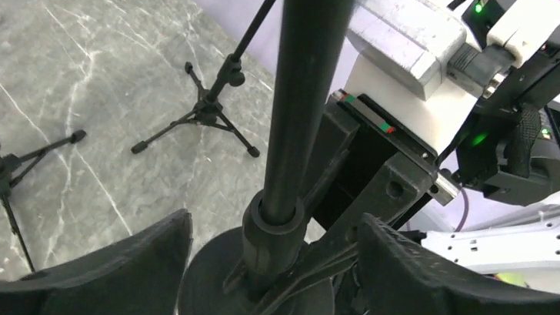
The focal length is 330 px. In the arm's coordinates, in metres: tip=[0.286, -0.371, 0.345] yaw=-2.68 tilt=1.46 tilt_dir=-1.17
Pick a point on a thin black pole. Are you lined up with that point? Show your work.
Thin black pole: pixel (297, 108)
Going straight down, the gripper lands at: (211, 265)
Error right in the image ≈ -0.029 m (as if seen from straight overhead; perspective puts the point's pixel right of the landing spot)
Error up in the image ≈ -0.001 m
Image right, in the arm's axes = (cos(yaw), sin(yaw)) = (cos(-2.68), sin(-2.68)) = (-0.895, -0.445)
Image up, in the arm's axes = (-sin(yaw), cos(yaw)) = (0.445, -0.895)
Move = error right × image right + error up × image up = -0.029 × (-0.895, -0.445) + (-0.001) × (0.445, -0.895) = (0.026, 0.014) m
Goal = tip + move = (0.286, -0.371) + (0.026, 0.014) = (0.312, -0.357) m
Distance to move = √(0.026² + 0.014²) = 0.030 m
Lined up (within 0.02 m)? 0.030 ≥ 0.02, so no
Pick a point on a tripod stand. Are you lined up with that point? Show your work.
Tripod stand: pixel (206, 111)
Going straight down, the gripper lands at: (211, 265)
Error right in the image ≈ 0.014 m
Error up in the image ≈ 0.275 m
Image right, in the arm's axes = (cos(yaw), sin(yaw)) = (cos(-2.68), sin(-2.68)) = (-0.895, -0.445)
Image up, in the arm's axes = (-sin(yaw), cos(yaw)) = (0.445, -0.895)
Move = error right × image right + error up × image up = 0.014 × (-0.895, -0.445) + 0.275 × (0.445, -0.895) = (0.110, -0.252) m
Goal = tip + move = (0.286, -0.371) + (0.110, -0.252) = (0.396, -0.623) m
Distance to move = √(0.110² + (-0.252)²) = 0.275 m
Lined up (within 0.02 m)? 0.275 ≥ 0.02, so no
